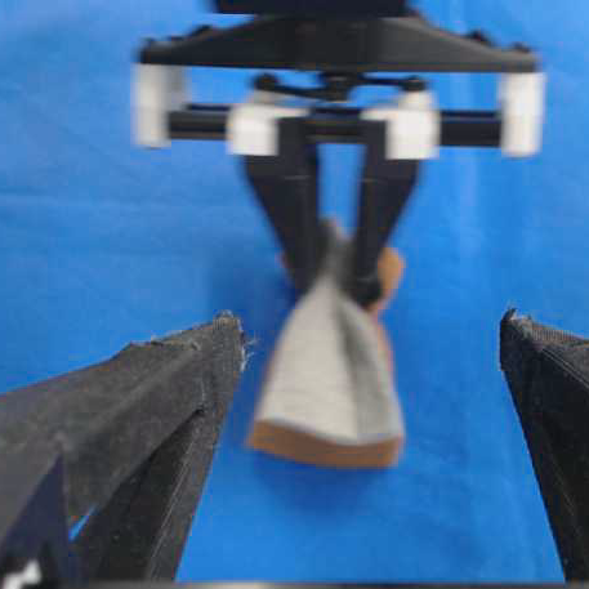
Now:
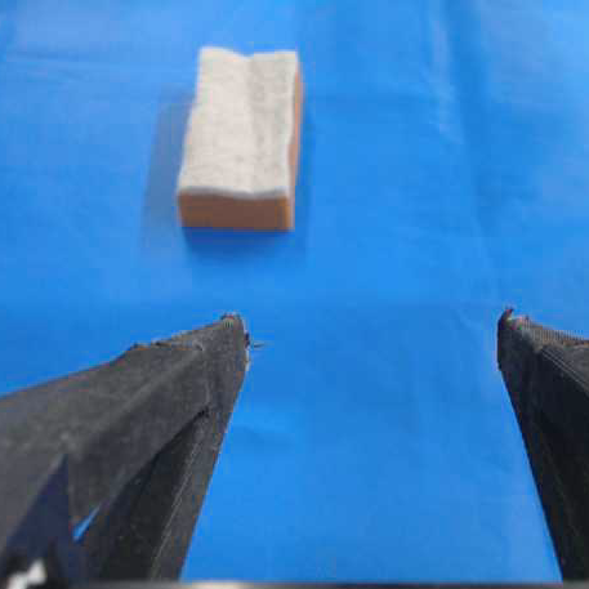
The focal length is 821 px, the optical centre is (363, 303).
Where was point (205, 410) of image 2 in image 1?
on the gripper
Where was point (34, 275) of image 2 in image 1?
out of view
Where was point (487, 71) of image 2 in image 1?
[528, 210]
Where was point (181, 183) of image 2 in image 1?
hidden
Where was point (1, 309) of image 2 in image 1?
out of view
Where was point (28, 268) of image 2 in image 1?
out of view
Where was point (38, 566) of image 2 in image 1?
on the gripper
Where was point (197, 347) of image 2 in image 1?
on the gripper
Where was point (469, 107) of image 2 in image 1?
[503, 266]
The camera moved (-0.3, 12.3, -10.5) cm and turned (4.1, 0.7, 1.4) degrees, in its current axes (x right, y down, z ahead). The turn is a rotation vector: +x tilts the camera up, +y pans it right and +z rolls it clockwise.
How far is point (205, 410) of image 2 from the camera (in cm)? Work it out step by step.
Same point in image 1: it moves with the camera, so can't triangulate
Depth by eye ≈ 14.2 cm
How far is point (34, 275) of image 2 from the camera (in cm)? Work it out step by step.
Same point in image 1: out of view, so can't triangulate
Depth by eye ≈ 39.3 cm
